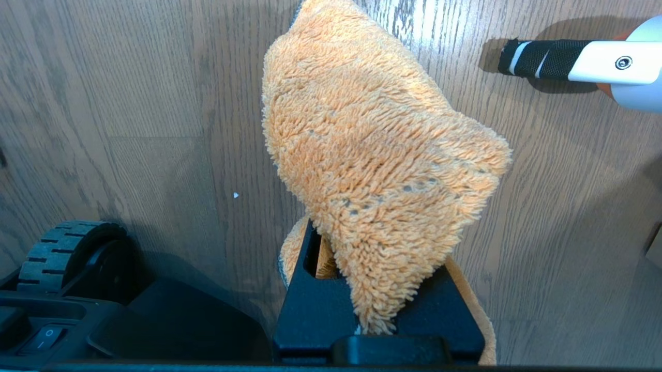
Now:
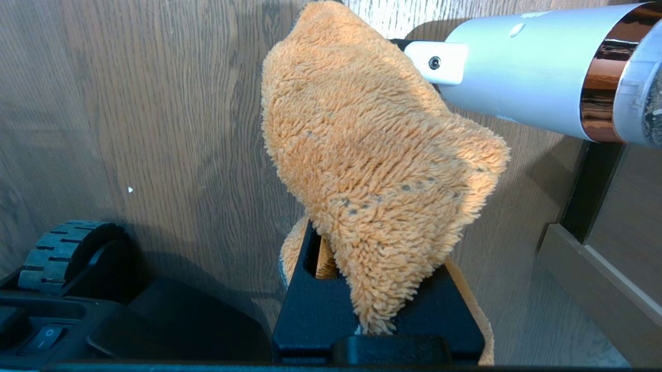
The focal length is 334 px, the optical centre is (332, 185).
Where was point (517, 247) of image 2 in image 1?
[623, 246]
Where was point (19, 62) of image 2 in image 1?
[142, 68]
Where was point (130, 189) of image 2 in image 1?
[238, 194]
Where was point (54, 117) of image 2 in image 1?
[169, 122]
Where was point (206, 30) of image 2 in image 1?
hidden
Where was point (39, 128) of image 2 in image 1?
[153, 134]
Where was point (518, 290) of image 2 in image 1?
[619, 290]
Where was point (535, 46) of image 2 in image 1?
out of view
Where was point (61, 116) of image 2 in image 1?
[177, 121]
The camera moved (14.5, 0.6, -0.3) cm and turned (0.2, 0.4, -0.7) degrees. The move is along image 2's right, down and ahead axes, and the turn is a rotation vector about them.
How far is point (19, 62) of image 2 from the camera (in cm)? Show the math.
Same point in image 1: (142, 68)
Lens distortion: small
With the camera's turn undone = (142, 68) rotated by (-0.2, -0.4, 0.7) degrees = (141, 67)
Shift in x = 141 - 19 = 122 px
Pixels from centre = 141 - 332 = -191 px
Depth = (focal length × move right - pixels from centre × move ahead) / shift = (334 × 14.5 - (-191) × (-0.3)) / 122 = (4843 - 57.3) / 122 = 4785.7 / 122 = 39.2 cm
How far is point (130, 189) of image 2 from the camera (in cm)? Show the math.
Same point in image 1: (238, 194)
Lens distortion: small
With the camera's turn undone = (238, 194) rotated by (-0.2, -0.4, 0.7) degrees = (235, 194)
Shift in x = 235 - 130 = 105 px
Pixels from centre = 235 - 332 = -97 px
Depth = (focal length × move right - pixels from centre × move ahead) / shift = (334 × 14.5 - (-97) × (-0.3)) / 105 = (4843 - 29.1) / 105 = 4813.9 / 105 = 45.8 cm
